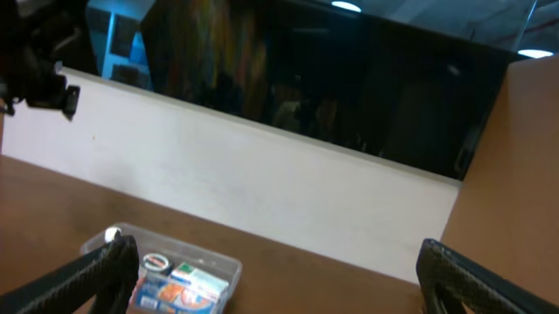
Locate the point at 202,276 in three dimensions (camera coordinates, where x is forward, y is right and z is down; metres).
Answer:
(0.637, -0.169, 0.274)

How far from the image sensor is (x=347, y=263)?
0.97 metres

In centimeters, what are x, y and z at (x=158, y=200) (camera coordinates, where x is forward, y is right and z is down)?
(102.1, -42.8, 16.1)

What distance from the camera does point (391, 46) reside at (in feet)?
2.90

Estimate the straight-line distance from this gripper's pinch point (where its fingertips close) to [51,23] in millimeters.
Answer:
569

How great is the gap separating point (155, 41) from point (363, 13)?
27.29 inches

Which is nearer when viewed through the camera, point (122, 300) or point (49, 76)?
point (122, 300)

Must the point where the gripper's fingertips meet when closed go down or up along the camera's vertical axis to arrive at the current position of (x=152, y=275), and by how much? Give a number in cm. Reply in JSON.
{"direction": "down", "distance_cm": 22.5}

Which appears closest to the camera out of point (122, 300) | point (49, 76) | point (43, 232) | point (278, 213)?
point (122, 300)

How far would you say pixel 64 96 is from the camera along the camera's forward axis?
52.1 cm

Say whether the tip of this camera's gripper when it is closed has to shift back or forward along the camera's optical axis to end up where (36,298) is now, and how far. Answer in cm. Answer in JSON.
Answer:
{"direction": "back", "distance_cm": 3.8}

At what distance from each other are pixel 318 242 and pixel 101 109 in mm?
894

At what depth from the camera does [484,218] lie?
76.0 centimetres

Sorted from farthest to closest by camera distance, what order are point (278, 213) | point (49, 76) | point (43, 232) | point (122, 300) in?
point (278, 213) > point (43, 232) > point (49, 76) > point (122, 300)

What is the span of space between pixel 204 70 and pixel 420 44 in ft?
2.29

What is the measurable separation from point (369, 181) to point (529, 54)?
0.60 m

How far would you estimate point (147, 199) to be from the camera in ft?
3.37

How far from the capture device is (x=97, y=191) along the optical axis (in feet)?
3.26

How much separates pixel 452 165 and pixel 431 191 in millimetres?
114

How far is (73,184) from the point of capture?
0.99 metres

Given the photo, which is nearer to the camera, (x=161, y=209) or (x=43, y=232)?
(x=43, y=232)

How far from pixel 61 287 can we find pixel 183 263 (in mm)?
660

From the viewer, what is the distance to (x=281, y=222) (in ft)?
3.21

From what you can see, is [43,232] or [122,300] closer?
[122,300]

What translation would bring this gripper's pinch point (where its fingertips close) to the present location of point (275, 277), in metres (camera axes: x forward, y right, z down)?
(0.706, -0.004, 0.311)

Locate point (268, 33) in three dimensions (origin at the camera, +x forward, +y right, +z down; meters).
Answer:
(0.918, -0.027, -0.397)

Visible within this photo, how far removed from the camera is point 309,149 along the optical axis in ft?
3.03
